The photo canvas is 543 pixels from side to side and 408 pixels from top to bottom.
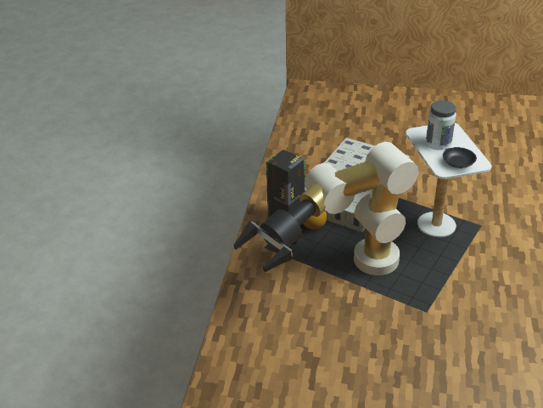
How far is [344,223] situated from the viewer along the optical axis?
6.720 feet

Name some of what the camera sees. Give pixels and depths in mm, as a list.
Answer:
- bowl [459,157]: 1855 mm

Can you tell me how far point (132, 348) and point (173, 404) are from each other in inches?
10.73

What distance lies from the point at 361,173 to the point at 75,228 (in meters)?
1.60

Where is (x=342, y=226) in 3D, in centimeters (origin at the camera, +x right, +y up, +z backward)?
(18.9, -6.0, -205.5)

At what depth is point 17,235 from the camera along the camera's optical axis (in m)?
3.00

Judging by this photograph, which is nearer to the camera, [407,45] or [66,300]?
[407,45]

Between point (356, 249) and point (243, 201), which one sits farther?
point (243, 201)

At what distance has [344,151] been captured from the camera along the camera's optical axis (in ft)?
7.32

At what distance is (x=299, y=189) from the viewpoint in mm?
2006

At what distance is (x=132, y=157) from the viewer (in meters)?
3.40

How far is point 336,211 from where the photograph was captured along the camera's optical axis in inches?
71.89

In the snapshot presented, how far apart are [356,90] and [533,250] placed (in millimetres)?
904

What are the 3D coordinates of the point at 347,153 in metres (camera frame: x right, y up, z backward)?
(0.219, 0.146, -2.225)

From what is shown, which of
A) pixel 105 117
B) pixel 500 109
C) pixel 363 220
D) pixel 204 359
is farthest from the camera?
pixel 105 117

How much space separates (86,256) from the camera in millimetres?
2900

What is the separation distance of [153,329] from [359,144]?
951 mm

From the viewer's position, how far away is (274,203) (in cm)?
202.3
